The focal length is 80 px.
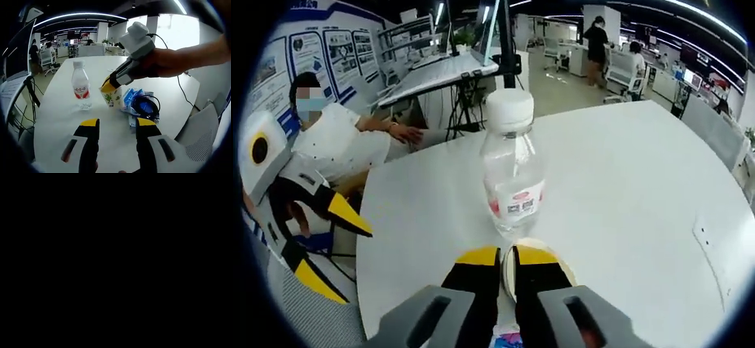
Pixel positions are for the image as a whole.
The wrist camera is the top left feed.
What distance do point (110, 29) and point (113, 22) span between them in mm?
1121

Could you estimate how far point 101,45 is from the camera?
43.60 inches

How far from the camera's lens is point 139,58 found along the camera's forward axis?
0.155 metres

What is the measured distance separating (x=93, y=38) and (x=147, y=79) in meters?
6.277

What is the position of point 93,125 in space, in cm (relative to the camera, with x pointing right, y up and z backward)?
(-3.1, -5.2, -8.6)

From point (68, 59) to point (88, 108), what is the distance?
0.894 metres

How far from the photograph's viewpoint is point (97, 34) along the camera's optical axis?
4.692 m

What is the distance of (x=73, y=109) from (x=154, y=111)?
0.312 m

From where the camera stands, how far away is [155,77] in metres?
0.589

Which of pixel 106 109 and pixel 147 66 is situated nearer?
pixel 147 66

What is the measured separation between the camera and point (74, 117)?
0.216m

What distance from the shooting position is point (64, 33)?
388.1 centimetres

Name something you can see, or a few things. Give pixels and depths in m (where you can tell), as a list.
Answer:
- clear water bottle (80, 85)
- coiled black cable (146, 107)
- white table (65, 119): 0.197 m
- white paper cup (113, 98): 0.216 m
- blue packet (130, 96): 0.311 m

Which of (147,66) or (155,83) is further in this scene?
(155,83)

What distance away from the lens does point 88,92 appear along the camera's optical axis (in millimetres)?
220

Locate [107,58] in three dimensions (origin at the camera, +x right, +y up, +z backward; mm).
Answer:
(-128, 343, -920)

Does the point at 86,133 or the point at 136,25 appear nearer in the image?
the point at 86,133

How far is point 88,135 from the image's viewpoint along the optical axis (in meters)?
0.063
